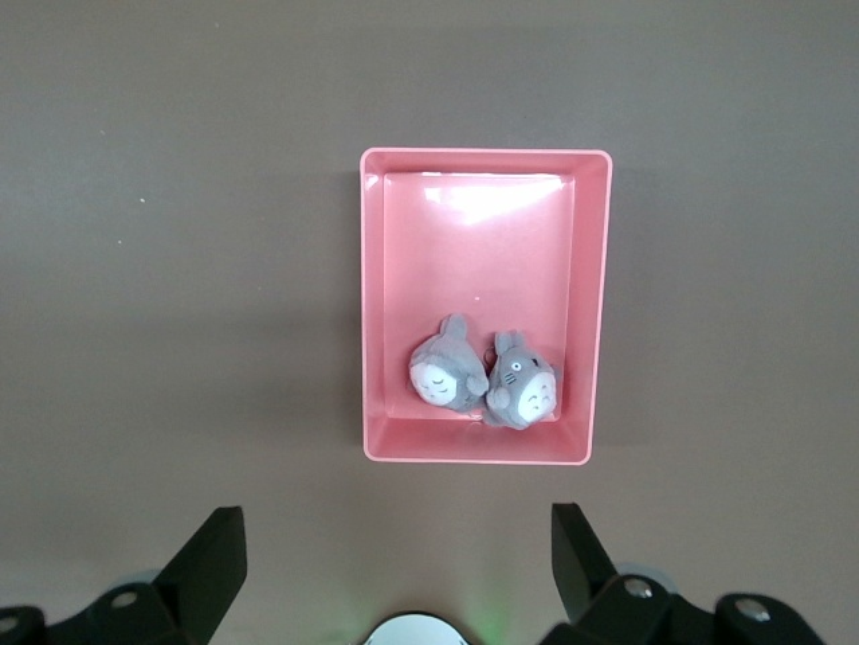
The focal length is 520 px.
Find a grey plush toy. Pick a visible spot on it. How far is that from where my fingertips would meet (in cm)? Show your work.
Where the fingertips would meet: at (398, 513), depth ≈ 16.4 cm
Grey plush toy: at (446, 370), depth ≈ 55.9 cm
Forward = object depth − fingertip depth = 55.9 − 16.4 = 39.5 cm
Right of the fingertips ≈ 2.5 cm
Down from the fingertips ≈ -1.1 cm
Straight-line distance = √(forward² + right² + down²) = √(39.5² + 2.5² + (-1.1)²) = 39.6 cm
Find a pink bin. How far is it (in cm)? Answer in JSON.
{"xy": [490, 235], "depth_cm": 60.4}
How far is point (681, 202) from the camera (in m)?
0.591
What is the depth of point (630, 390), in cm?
63.5
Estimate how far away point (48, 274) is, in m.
0.627
